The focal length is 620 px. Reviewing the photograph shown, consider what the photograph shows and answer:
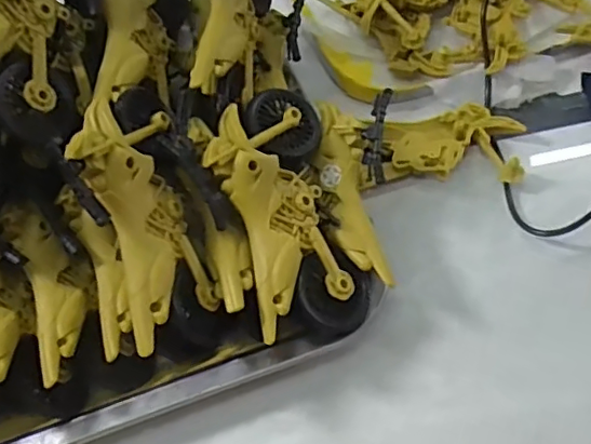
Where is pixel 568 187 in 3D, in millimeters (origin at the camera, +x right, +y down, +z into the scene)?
(151, -19, 343)

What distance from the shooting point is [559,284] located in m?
0.319

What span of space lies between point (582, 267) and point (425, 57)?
15.3cm

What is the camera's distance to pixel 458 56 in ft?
1.274

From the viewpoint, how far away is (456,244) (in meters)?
0.335

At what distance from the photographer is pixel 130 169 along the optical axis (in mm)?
252

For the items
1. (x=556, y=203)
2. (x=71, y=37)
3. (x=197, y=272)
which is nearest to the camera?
(x=197, y=272)

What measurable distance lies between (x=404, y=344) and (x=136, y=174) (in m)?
0.152

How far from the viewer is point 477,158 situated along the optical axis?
1.163 feet

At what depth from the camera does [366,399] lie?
292 millimetres

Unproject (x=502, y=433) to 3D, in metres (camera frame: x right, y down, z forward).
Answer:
(0.095, 0.097, 0.284)

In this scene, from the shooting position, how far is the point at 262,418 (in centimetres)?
28.8

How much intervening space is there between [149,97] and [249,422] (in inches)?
6.36

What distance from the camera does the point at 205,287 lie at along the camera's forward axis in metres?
0.269

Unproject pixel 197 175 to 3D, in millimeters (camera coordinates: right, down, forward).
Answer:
(-43, -20, 271)

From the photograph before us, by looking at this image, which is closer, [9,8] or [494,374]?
[9,8]

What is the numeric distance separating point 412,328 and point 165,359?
0.405 ft

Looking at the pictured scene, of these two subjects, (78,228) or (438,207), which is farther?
(438,207)

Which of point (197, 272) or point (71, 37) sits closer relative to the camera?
point (197, 272)

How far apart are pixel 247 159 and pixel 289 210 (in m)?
0.029

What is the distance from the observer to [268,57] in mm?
345

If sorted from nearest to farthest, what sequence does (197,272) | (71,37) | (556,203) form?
1. (197,272)
2. (71,37)
3. (556,203)

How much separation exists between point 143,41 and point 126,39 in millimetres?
11
